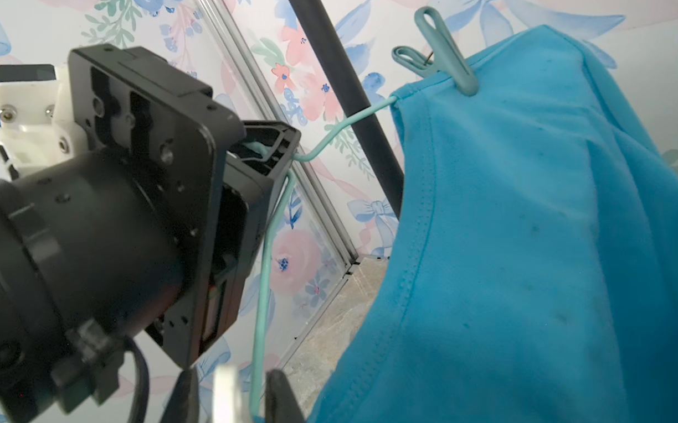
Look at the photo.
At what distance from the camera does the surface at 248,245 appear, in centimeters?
approx. 12.5 centimeters
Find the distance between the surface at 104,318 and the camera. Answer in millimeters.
approx. 84 millimeters
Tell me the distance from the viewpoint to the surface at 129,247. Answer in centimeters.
approx. 9.0 centimeters
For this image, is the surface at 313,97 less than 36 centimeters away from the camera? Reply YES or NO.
NO
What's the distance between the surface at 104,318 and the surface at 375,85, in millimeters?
approx. 564 millimeters
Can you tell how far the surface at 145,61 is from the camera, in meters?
approx. 0.099 meters
